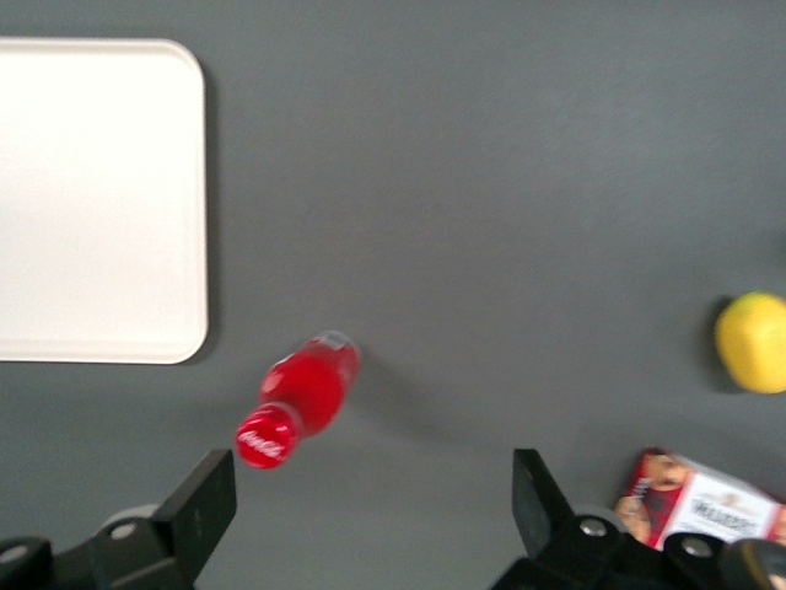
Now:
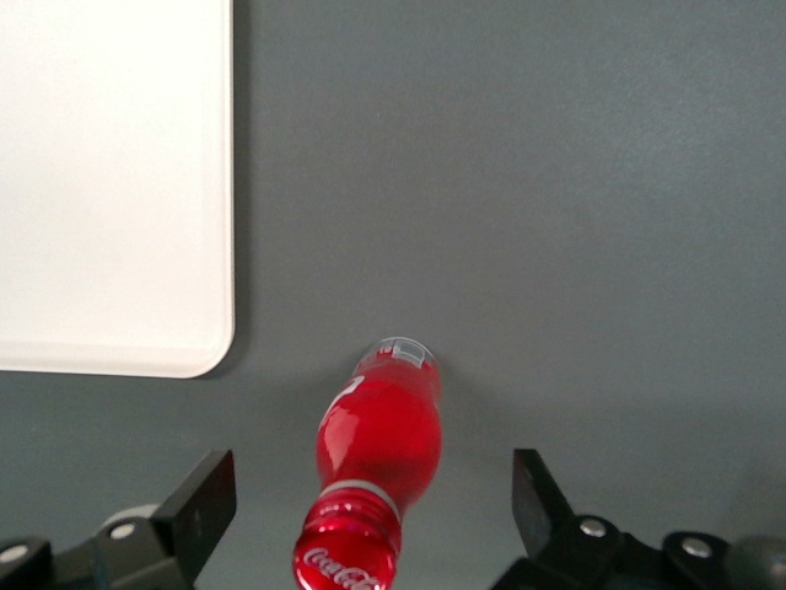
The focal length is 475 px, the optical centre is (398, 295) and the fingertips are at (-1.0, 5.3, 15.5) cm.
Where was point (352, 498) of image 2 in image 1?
[273, 408]
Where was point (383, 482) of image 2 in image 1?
[295, 406]
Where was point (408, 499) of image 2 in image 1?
[311, 424]
